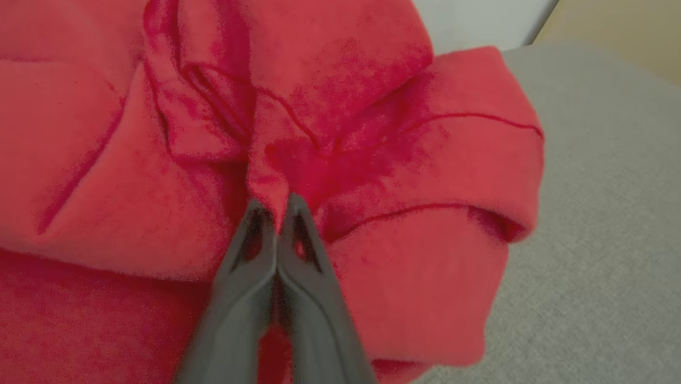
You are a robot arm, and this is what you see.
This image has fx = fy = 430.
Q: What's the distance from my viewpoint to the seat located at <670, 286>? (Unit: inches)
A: Around 10.4 in.
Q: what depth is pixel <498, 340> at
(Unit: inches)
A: Roughly 7.8 in.
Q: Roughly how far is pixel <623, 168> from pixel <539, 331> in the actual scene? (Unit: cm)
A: Roughly 21.6 cm in a straight line.
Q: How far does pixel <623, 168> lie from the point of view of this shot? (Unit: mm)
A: Maybe 361 mm.
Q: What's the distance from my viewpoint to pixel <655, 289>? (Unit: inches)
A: Its depth is about 10.1 in.
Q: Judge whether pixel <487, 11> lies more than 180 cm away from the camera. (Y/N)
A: N
